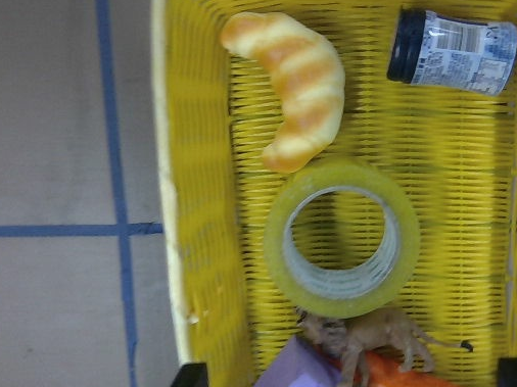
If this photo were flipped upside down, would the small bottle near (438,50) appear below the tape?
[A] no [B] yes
B
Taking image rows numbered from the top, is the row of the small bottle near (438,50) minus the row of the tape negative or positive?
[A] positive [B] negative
B
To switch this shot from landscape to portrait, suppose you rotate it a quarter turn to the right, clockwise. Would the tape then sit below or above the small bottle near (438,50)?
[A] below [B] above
B
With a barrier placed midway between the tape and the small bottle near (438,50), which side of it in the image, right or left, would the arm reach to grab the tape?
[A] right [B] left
B
